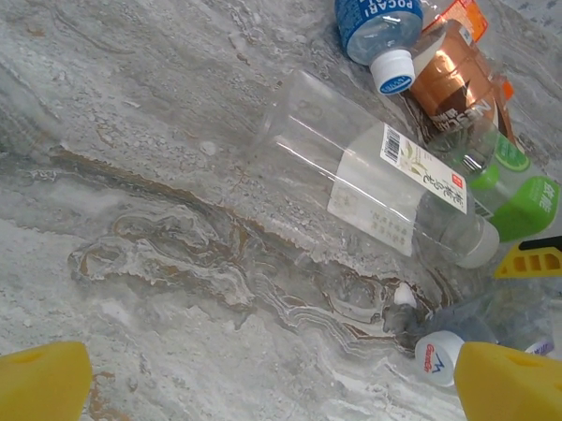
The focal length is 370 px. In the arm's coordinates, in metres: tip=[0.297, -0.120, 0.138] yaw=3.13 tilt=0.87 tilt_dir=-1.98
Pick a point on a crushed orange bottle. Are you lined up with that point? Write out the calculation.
Crushed orange bottle: at (450, 84)
Spot straight below the gripper: (176, 358)
Error right in the picture ≈ 0.190 m
Error up in the picture ≈ 0.207 m
Picture right, in the arm's axes = (cos(yaw), sin(yaw)) = (cos(3.13), sin(3.13)) = (-1.000, 0.012)
Picture up, in the arm's axes = (-sin(yaw), cos(yaw)) = (-0.012, -1.000)
Move = error right × picture right + error up × picture up = 0.190 × (-1.000, 0.012) + 0.207 × (-0.012, -1.000) = (-0.192, -0.205) m
New position = tip + move = (0.297, -0.120) + (-0.192, -0.205) = (0.105, -0.325) m
Length of the move = √((-0.192)² + (-0.205)²) = 0.281 m
Lined up (within 0.02 m)? 0.281 ≥ 0.02, so no
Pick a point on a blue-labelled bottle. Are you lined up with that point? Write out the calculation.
Blue-labelled bottle: at (379, 23)
Spot straight below the gripper: (176, 358)
Error right in the picture ≈ 0.120 m
Error up in the picture ≈ 0.237 m
Picture right, in the arm's axes = (cos(yaw), sin(yaw)) = (cos(3.13), sin(3.13)) = (-1.000, 0.012)
Picture up, in the arm's axes = (-sin(yaw), cos(yaw)) = (-0.012, -1.000)
Move = error right × picture right + error up × picture up = 0.120 × (-1.000, 0.012) + 0.237 × (-0.012, -1.000) = (-0.123, -0.236) m
New position = tip + move = (0.297, -0.120) + (-0.123, -0.236) = (0.174, -0.356) m
Length of the move = √((-0.123)² + (-0.236)²) = 0.266 m
Lined up (within 0.02 m)? 0.266 ≥ 0.02, so no
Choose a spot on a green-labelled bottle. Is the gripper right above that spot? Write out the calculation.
Green-labelled bottle: at (520, 192)
Spot straight below the gripper: (176, 358)
Error right in the picture ≈ 0.239 m
Error up in the picture ≈ 0.120 m
Picture right, in the arm's axes = (cos(yaw), sin(yaw)) = (cos(3.13), sin(3.13)) = (-1.000, 0.012)
Picture up, in the arm's axes = (-sin(yaw), cos(yaw)) = (-0.012, -1.000)
Move = error right × picture right + error up × picture up = 0.239 × (-1.000, 0.012) + 0.120 × (-0.012, -1.000) = (-0.240, -0.117) m
New position = tip + move = (0.297, -0.120) + (-0.240, -0.117) = (0.057, -0.237) m
Length of the move = √((-0.240)² + (-0.117)²) = 0.267 m
Lined up (within 0.02 m)? 0.267 ≥ 0.02, so no
